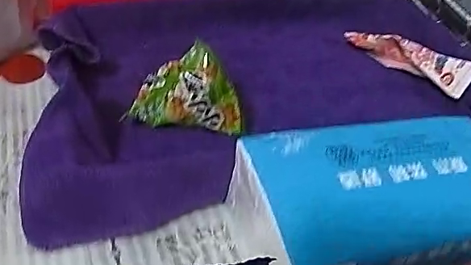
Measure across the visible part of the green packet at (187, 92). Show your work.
True size ≈ 5.3 cm
Endpoints: (184, 124), (194, 43)
Size in the image = √((194 − 184)² + (124 − 43)²) = 82 px
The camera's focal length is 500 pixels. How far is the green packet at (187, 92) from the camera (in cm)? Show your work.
Distance = focal length × true size / size in the image = 500 × 5.3 / 82 = 32.3 cm
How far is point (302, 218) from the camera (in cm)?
21.6
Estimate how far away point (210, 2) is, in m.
0.410
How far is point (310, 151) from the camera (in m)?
0.241
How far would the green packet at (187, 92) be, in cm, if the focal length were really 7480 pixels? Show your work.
Distance = focal length × true size / size in the image = 7480 × 5.3 / 82 = 483.5 cm
